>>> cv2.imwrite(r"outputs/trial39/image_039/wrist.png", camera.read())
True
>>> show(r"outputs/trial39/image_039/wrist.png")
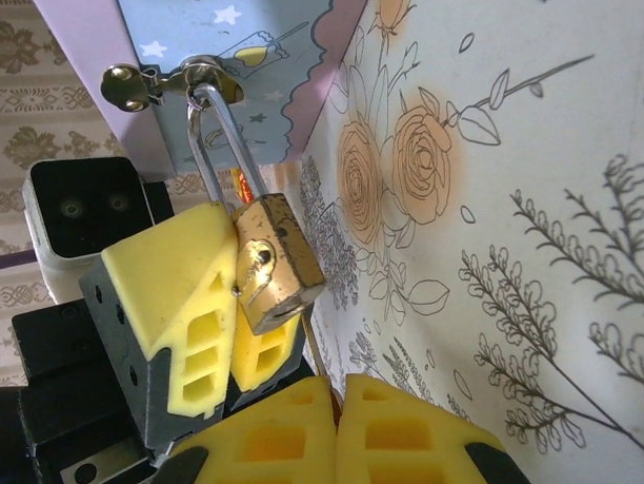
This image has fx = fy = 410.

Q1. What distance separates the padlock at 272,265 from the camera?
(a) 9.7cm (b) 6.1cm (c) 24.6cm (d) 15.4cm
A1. (a) 9.7cm

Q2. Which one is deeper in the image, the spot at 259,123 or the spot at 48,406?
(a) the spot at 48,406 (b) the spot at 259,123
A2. (b) the spot at 259,123

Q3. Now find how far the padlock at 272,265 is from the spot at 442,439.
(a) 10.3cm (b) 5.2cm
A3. (b) 5.2cm

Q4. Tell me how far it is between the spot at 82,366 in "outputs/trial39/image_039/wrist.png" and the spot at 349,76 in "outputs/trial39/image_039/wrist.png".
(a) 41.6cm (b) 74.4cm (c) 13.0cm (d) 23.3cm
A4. (c) 13.0cm

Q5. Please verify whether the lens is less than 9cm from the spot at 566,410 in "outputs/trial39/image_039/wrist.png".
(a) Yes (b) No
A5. (a) Yes

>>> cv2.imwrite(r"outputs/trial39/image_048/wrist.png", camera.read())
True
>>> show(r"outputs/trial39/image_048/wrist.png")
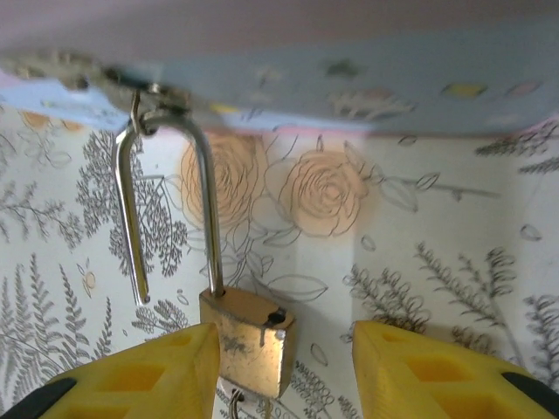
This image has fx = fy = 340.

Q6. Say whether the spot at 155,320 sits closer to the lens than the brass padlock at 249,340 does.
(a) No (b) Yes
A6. (a) No

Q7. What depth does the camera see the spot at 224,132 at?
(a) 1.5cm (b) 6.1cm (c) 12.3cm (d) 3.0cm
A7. (c) 12.3cm

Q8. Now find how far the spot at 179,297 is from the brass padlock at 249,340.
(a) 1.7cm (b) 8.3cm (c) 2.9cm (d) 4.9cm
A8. (d) 4.9cm

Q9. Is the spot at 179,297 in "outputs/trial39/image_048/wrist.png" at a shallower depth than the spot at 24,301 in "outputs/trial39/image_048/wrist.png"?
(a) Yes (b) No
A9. (a) Yes

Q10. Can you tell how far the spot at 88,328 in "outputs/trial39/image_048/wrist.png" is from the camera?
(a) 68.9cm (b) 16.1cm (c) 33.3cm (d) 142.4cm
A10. (b) 16.1cm

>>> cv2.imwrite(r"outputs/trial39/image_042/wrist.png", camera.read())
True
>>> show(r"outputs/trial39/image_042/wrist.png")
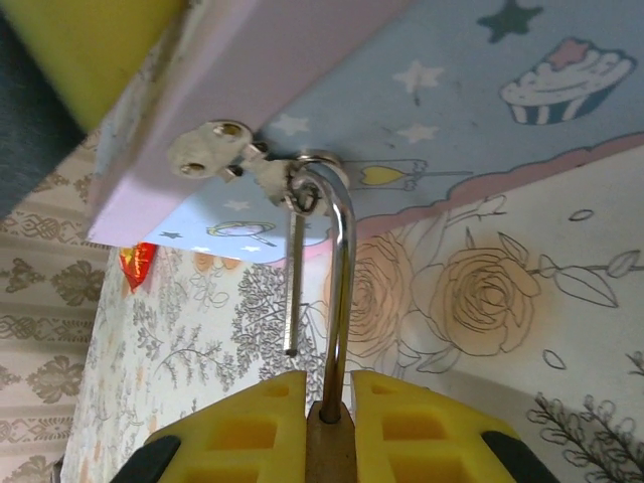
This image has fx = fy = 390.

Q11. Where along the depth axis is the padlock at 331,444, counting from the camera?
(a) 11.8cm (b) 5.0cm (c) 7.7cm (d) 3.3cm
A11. (c) 7.7cm

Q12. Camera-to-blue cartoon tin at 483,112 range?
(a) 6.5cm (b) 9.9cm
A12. (a) 6.5cm

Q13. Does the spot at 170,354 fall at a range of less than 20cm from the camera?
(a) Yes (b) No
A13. (b) No

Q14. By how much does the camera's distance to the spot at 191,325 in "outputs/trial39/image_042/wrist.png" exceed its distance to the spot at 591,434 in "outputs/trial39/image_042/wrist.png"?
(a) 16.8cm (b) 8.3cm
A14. (a) 16.8cm

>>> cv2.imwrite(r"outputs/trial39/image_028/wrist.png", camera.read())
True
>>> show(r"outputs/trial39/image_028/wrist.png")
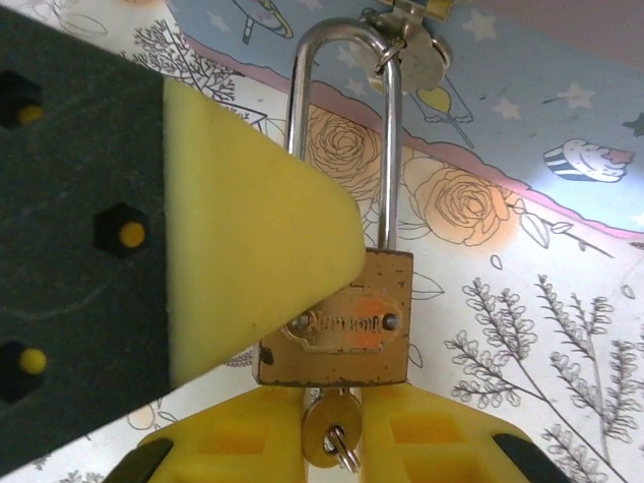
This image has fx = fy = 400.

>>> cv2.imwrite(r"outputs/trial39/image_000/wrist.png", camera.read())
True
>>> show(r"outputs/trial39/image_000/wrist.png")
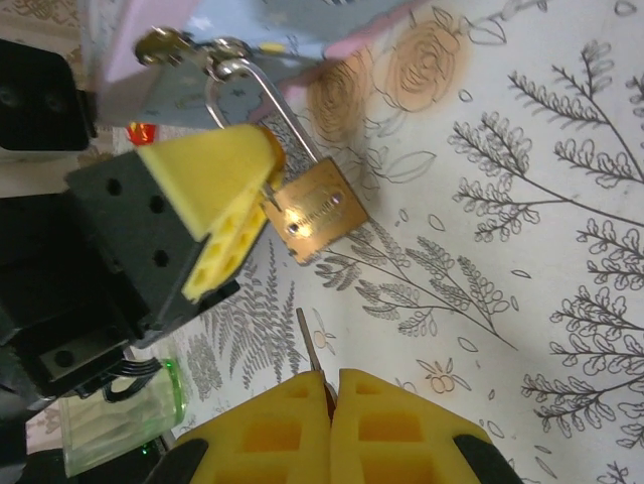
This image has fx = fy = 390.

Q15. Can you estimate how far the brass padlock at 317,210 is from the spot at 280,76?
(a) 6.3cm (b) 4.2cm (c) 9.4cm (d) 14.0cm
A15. (a) 6.3cm

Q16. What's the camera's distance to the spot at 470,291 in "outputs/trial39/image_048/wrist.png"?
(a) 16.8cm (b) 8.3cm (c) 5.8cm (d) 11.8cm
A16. (b) 8.3cm

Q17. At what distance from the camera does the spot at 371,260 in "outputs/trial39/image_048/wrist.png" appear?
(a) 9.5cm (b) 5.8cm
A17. (a) 9.5cm

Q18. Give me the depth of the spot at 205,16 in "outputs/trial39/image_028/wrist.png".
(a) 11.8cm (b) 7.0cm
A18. (a) 11.8cm

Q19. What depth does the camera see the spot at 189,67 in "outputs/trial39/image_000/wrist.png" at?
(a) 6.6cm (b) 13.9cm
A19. (b) 13.9cm

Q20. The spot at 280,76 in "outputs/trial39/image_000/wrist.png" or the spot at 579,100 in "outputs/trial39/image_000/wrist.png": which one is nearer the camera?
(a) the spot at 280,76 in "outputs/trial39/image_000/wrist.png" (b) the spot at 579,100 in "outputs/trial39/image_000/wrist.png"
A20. (b) the spot at 579,100 in "outputs/trial39/image_000/wrist.png"

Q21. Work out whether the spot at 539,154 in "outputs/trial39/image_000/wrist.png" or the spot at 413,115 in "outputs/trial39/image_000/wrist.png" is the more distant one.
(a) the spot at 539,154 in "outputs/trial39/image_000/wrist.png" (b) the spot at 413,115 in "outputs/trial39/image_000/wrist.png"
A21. (b) the spot at 413,115 in "outputs/trial39/image_000/wrist.png"

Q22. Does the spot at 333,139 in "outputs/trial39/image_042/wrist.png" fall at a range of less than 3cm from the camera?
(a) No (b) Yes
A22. (a) No

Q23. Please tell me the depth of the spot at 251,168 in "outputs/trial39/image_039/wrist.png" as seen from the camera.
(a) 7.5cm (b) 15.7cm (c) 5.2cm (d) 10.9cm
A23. (d) 10.9cm

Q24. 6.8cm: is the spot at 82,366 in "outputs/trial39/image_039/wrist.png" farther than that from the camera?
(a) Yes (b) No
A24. (a) Yes

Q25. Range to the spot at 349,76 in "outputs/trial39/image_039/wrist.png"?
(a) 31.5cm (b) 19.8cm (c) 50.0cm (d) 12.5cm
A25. (d) 12.5cm

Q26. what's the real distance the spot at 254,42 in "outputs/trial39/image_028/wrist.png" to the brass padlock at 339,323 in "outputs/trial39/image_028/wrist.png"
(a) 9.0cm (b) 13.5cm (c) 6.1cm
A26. (a) 9.0cm

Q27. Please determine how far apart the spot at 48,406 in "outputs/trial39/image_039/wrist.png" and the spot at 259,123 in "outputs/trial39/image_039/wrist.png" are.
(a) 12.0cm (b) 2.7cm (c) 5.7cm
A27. (a) 12.0cm

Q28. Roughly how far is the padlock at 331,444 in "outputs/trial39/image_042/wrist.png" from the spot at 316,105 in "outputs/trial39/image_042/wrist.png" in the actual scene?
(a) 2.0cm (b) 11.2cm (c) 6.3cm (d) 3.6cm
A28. (c) 6.3cm

